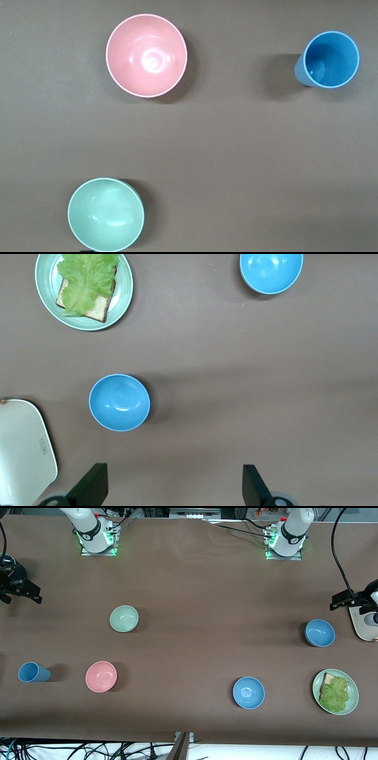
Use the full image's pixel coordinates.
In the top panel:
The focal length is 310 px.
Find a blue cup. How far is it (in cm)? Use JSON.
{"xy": [330, 59], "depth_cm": 52.8}
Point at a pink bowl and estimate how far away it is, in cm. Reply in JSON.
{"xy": [147, 54], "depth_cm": 55.0}
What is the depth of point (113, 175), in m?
0.583
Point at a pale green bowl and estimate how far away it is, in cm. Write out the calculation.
Position in the image: (105, 215)
Opposite edges: (67, 215), (144, 215)
Apparent span = 144 - 67 = 77 px
Real span: about 13.3 cm
Distance from the camera = focal length * real span / apparent span = 310 * 13.3 / 77 = 53.5 cm
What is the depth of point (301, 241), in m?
0.585
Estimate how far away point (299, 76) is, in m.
0.533
